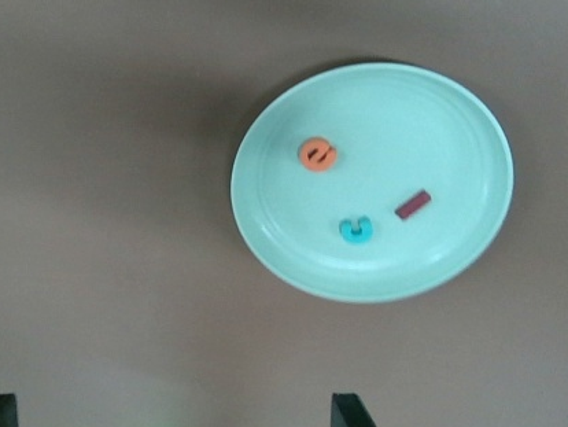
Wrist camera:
Input: Tool tip moves 50 centimeters along its heading. Still short of the green plate at pixel (453, 131) afterwards? Write 1 for yes and 0 for no.
Output: 0
Input: Relative to my gripper, is the green plate at pixel (453, 131) on the left or the right?
Output: right
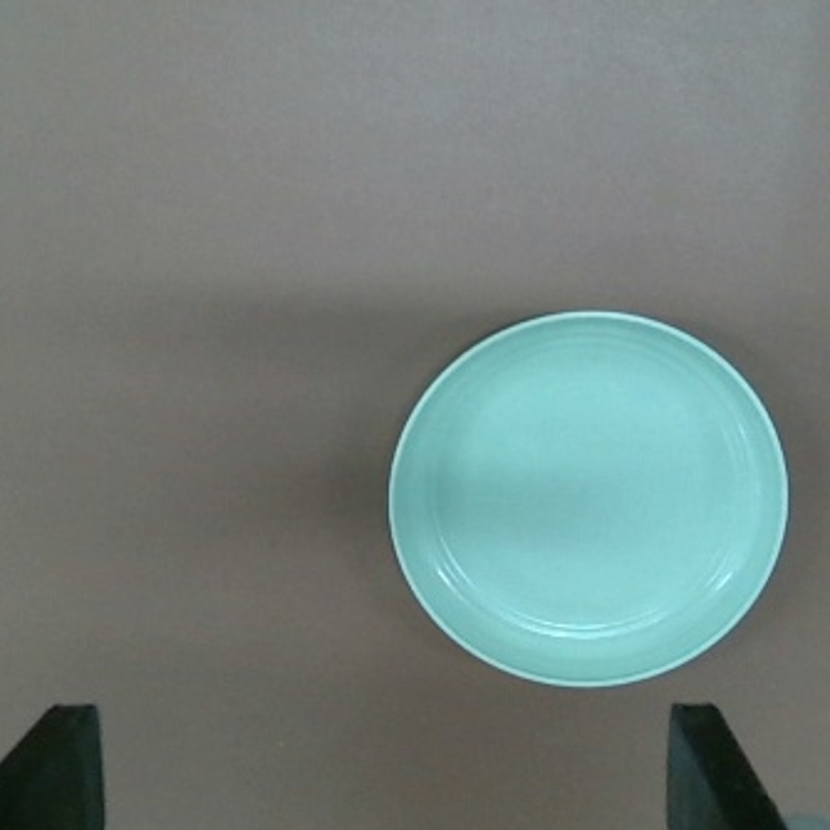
Input: Tool tip moves 20 centimeters along its heading. Still short of the green plate at pixel (588, 496) afterwards? Write 1 for yes and 0 for no.
Output: 1
Input: Relative to my gripper, is the green plate at pixel (588, 496) on the left or the right?
Output: right
